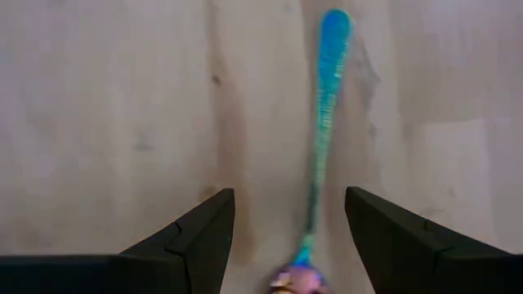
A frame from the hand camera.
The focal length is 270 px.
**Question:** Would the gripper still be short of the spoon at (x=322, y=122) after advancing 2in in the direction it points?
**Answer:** No

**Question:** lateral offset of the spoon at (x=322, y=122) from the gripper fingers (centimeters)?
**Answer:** 1.8cm right

